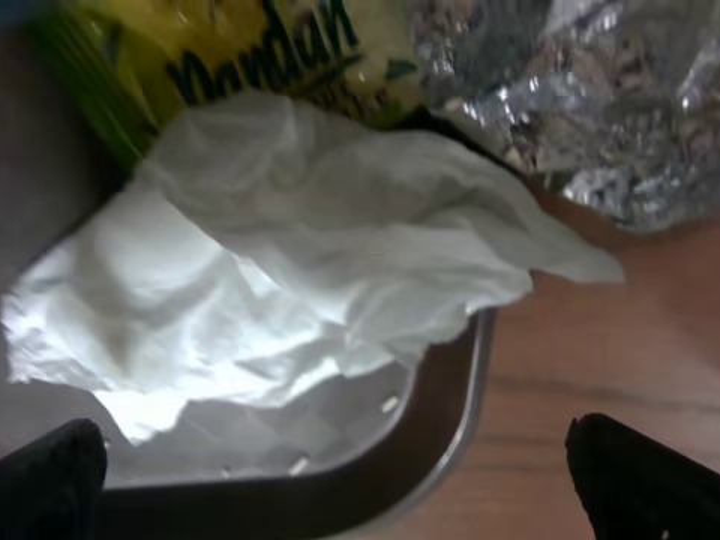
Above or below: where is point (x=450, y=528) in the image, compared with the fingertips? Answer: below
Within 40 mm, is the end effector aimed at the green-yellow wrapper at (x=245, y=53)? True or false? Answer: false
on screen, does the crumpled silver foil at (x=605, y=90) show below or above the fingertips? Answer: above
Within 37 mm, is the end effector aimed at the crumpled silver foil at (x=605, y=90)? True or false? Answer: false
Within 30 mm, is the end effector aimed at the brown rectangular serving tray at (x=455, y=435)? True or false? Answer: false
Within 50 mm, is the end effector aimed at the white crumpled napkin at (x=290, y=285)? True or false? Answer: true
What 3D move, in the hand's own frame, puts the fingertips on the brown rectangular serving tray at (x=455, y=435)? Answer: 35 mm to the right; 33 mm down; 36 mm forward
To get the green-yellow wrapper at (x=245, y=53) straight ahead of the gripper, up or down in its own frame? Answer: up
